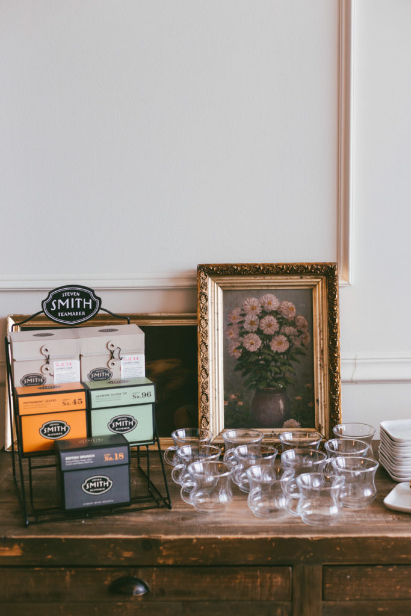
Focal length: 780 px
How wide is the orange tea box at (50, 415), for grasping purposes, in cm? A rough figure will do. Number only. 10
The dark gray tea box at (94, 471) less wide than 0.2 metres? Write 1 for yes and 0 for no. 1
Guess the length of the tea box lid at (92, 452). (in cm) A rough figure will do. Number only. 9
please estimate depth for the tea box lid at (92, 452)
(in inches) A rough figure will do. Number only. 39
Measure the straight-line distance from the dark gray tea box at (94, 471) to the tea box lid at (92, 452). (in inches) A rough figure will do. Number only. 1
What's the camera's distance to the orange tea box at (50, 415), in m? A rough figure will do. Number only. 1.01
